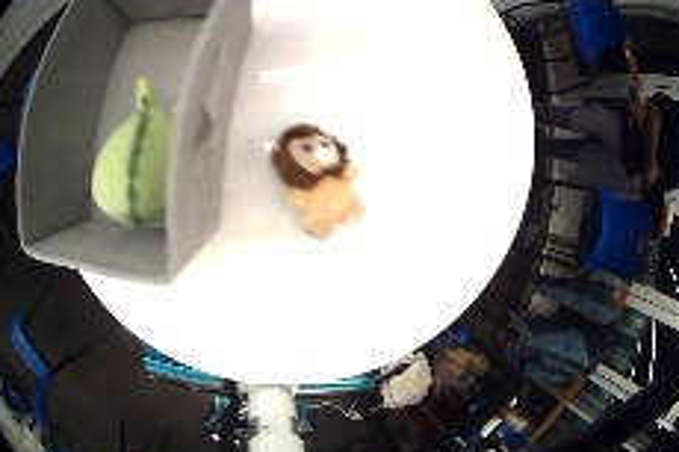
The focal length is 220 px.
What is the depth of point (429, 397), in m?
1.39
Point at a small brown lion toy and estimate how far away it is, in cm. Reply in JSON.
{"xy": [314, 166], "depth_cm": 24.9}
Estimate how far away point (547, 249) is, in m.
1.65
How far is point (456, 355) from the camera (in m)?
1.05
